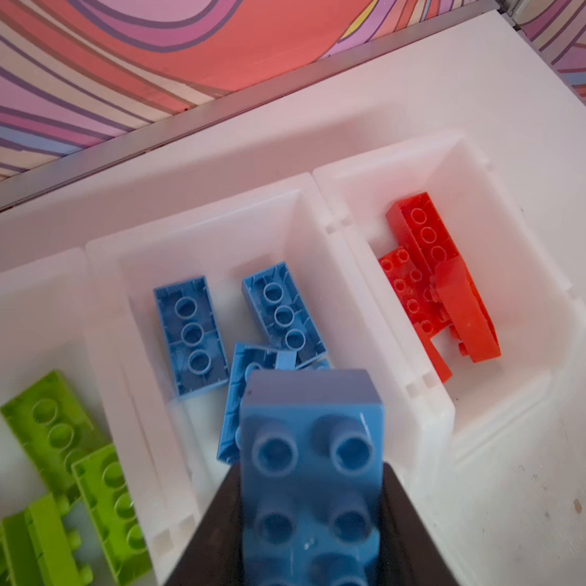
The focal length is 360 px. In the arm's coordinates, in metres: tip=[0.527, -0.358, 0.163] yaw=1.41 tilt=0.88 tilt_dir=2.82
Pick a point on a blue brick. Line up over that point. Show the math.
Blue brick: pixel (310, 414)
Where the gripper would land: (305, 489)
Gap right in the picture ≈ -0.004 m
Gap up in the picture ≈ 0.014 m
Picture right, in the arm's axes = (cos(yaw), sin(yaw)) = (cos(1.41), sin(1.41)) = (0.160, 0.987)
Picture up, in the arm's axes = (-sin(yaw), cos(yaw)) = (-0.987, 0.160)
Move = gap right · picture right + gap up · picture up = -0.004 · (0.160, 0.987) + 0.014 · (-0.987, 0.160) = (-0.014, -0.002) m
New position = tip + move = (0.527, -0.358) + (-0.014, -0.002) = (0.513, -0.360) m
Length of the move = √((-0.014)² + (-0.002)²) = 0.014 m
Lined up already (within 0.02 m)? 0.014 < 0.02, so yes
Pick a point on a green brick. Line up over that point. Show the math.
Green brick: pixel (97, 470)
Where the gripper would land: (305, 489)
Gap right in the picture ≈ -0.086 m
Gap up in the picture ≈ -0.001 m
Picture right, in the arm's axes = (cos(yaw), sin(yaw)) = (cos(1.41), sin(1.41)) = (0.160, 0.987)
Picture up, in the arm's axes = (-sin(yaw), cos(yaw)) = (-0.987, 0.160)
Move = gap right · picture right + gap up · picture up = -0.086 · (0.160, 0.987) + (-0.001) · (-0.987, 0.160) = (-0.013, -0.085) m
New position = tip + move = (0.527, -0.358) + (-0.013, -0.085) = (0.514, -0.443) m
Length of the move = √((-0.013)² + (-0.085)²) = 0.086 m
Lined up already (within 0.02 m)? 0.086 ≥ 0.02, so no
